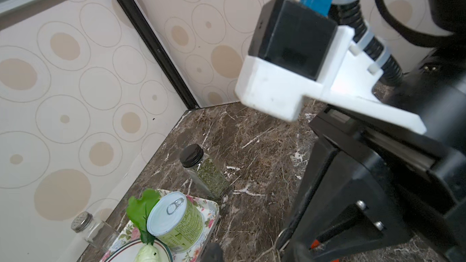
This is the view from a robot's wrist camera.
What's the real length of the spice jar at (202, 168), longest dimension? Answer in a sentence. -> I make the spice jar at (202, 168) about 117 mm.
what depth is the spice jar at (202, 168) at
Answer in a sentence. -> That's 407 mm.
